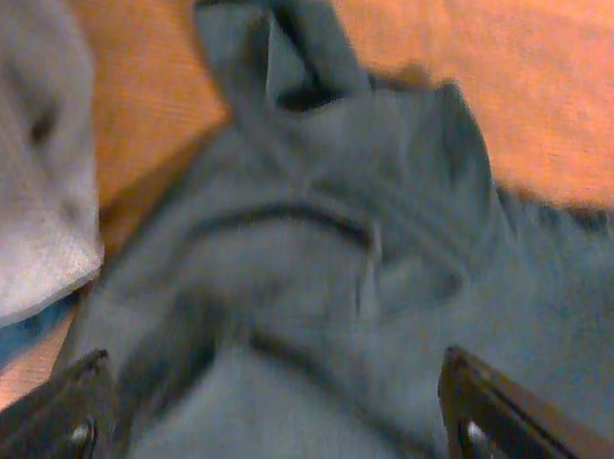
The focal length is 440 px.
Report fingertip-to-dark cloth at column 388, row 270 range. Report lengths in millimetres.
155 mm
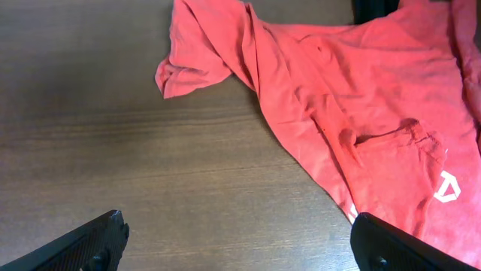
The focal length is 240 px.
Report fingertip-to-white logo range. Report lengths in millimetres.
356 mm
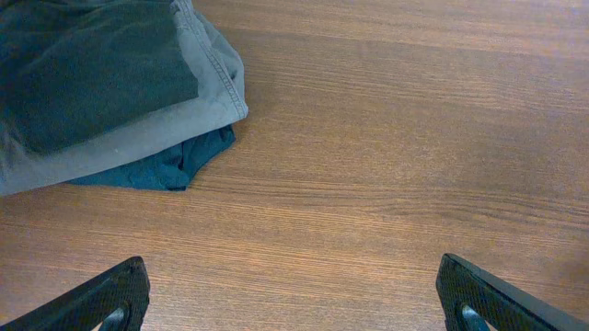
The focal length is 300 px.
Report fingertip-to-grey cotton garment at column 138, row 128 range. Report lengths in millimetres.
284 mm
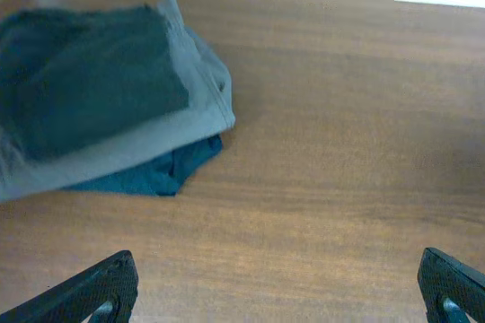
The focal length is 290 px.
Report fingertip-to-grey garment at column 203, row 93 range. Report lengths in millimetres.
305 mm
